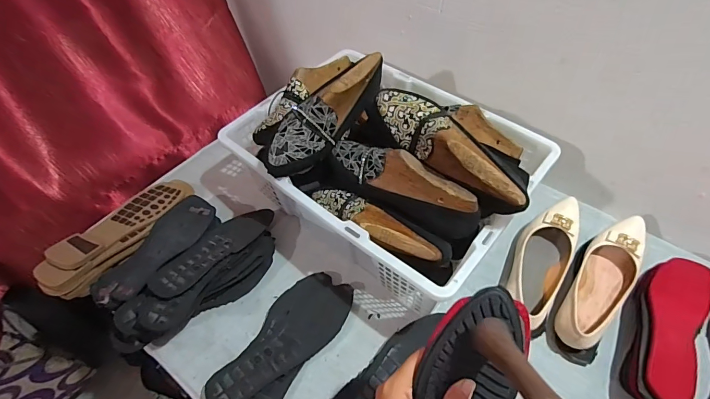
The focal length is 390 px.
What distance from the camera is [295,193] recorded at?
59.3cm

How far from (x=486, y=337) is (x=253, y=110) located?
1.884 feet

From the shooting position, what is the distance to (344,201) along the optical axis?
1.980 ft

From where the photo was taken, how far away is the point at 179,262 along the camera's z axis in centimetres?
62.0

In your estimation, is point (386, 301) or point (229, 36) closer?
point (386, 301)

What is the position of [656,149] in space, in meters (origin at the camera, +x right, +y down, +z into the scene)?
(0.485, -0.081, 0.620)

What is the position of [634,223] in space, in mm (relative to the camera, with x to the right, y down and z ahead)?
(462, 40, 638)

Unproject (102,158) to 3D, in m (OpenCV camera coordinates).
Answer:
(-0.525, -0.086, 0.803)

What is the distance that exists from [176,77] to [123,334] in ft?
1.903

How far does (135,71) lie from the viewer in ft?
2.697

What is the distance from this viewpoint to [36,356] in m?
0.943

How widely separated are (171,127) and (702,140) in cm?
100.3

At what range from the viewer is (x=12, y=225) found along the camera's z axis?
0.760 metres

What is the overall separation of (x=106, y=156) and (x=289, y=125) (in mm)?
483

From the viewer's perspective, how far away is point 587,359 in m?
0.571

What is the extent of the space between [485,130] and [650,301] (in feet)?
1.165

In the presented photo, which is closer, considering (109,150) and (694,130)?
(694,130)

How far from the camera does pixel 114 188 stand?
0.870 m

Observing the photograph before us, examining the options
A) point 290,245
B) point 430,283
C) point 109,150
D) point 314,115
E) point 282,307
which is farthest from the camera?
point 109,150

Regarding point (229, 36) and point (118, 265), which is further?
point (229, 36)

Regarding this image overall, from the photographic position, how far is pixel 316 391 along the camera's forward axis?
0.557 metres

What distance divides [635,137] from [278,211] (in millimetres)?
637

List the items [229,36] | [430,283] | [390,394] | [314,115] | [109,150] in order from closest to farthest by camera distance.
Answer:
[390,394]
[430,283]
[314,115]
[109,150]
[229,36]
